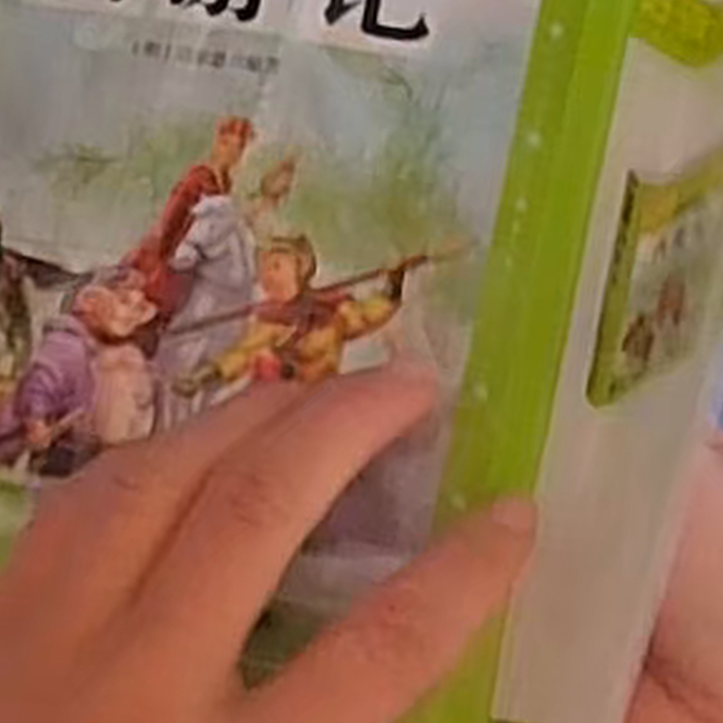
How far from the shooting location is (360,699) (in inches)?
9.45

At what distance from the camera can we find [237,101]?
31.1 cm

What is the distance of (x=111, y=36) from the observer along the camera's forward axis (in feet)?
1.049

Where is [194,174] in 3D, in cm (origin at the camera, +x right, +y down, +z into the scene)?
(-3.7, -4.2, 31.0)

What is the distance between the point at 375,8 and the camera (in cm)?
31.0

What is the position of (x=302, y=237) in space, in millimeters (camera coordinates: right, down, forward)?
(-13, -27, 305)

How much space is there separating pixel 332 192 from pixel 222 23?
0.048 metres

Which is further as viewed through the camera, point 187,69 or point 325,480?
point 187,69

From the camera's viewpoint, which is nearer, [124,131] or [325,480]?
[325,480]

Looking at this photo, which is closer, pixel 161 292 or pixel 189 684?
pixel 189 684

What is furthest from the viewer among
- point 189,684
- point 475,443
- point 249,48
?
point 249,48

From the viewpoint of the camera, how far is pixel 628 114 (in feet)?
1.004

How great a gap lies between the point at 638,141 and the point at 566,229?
3.1 centimetres

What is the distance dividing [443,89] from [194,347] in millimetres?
79

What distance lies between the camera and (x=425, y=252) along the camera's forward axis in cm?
29.7

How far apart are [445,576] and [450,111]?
0.354 feet

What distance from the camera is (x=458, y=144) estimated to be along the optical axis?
302mm

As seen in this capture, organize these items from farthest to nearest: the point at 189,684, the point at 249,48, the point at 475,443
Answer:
the point at 249,48 → the point at 475,443 → the point at 189,684

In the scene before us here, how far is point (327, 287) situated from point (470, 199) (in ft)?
0.119

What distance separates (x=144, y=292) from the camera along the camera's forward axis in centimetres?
31.0

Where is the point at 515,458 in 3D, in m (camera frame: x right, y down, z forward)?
(0.031, 0.020, 0.284)

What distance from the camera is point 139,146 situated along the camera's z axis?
1.030 feet

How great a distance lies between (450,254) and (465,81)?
0.040 metres
